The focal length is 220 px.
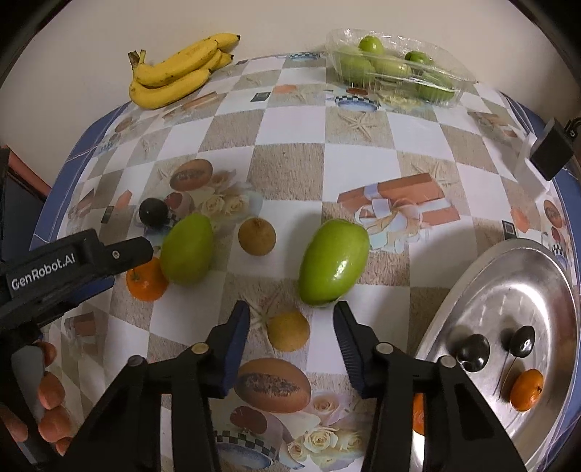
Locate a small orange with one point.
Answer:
[527, 390]

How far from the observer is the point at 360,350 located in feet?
0.251

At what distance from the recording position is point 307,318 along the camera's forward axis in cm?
13.9

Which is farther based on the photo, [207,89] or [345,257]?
[207,89]

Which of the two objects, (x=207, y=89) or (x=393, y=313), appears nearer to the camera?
(x=393, y=313)

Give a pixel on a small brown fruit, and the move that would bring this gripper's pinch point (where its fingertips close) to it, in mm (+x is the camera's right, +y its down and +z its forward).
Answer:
(289, 330), offset (-1, 9, -9)

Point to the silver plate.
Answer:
[508, 291]

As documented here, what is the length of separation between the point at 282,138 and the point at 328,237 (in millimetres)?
125

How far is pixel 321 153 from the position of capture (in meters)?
0.179

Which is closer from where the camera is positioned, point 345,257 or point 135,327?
point 345,257

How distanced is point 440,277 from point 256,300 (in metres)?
0.132

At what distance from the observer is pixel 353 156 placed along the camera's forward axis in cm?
17.4

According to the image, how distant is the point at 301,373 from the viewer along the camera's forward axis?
0.419 feet

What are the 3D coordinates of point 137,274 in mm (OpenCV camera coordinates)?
(-112, 18, 136)

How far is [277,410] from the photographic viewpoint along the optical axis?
12.0 cm

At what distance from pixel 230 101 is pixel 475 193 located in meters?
0.296

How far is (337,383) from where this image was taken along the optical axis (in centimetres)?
12.2

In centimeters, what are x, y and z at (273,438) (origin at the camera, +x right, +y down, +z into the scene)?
(-1.1, 12.9, 11.2)

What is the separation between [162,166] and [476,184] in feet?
1.085

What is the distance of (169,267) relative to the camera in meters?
0.132
